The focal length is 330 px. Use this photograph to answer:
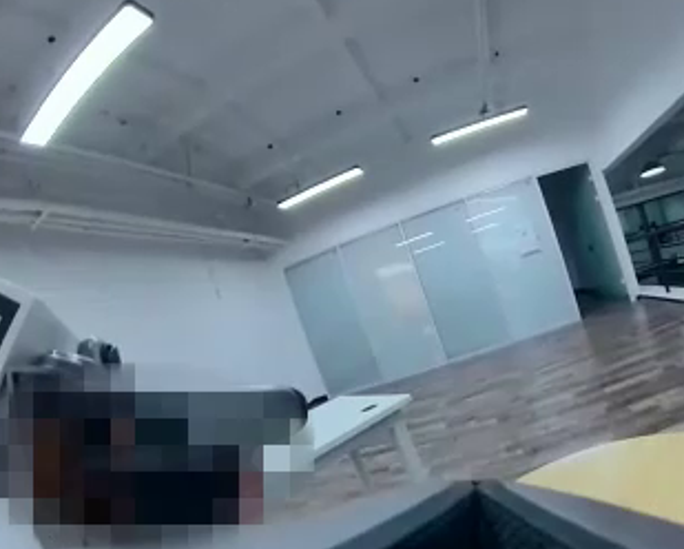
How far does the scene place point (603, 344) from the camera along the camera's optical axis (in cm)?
259.1

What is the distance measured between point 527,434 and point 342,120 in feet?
14.195

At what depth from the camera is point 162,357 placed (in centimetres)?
390.7

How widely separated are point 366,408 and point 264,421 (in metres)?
1.110

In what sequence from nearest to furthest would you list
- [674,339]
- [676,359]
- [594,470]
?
[594,470] → [676,359] → [674,339]

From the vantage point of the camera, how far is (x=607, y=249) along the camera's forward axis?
3.948 m

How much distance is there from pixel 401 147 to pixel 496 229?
6.479ft

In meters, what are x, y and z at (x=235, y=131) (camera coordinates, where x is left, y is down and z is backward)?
(1.379, -1.746, -4.282)

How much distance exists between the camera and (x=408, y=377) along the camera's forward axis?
191.65 inches

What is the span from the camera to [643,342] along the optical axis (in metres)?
2.167

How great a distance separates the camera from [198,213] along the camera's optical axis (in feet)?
15.853

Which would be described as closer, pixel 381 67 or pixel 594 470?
pixel 594 470

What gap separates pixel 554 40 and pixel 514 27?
663 mm

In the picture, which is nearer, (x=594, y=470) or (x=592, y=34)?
(x=594, y=470)

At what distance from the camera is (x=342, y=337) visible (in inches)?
214.90

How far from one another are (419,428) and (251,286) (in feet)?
11.875

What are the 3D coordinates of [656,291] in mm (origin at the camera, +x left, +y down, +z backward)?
(-4258, 123, -3254)

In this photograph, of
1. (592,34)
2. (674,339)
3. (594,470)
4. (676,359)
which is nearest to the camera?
(594,470)

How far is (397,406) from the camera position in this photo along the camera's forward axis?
109.5 centimetres

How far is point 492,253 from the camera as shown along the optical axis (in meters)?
4.487

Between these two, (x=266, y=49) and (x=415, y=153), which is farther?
(x=415, y=153)

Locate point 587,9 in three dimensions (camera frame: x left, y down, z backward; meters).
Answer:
(-2.358, -3.116, -2.563)

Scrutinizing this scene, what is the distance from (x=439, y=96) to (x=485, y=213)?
5.848 ft
